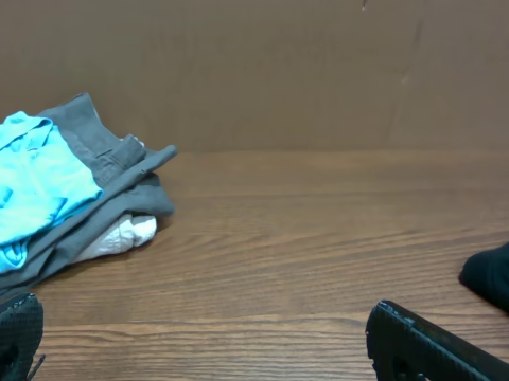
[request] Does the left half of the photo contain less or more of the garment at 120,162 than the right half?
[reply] more
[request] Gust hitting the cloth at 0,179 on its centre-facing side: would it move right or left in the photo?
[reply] left
